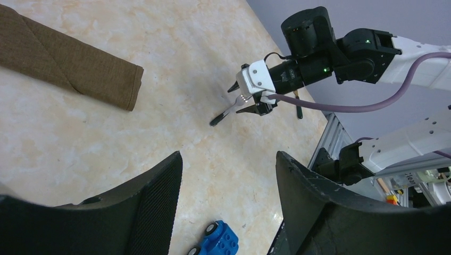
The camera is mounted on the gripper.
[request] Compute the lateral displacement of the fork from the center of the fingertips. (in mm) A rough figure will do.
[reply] left by 18 mm
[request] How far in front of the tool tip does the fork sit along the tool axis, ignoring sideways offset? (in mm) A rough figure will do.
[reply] approx. 265 mm
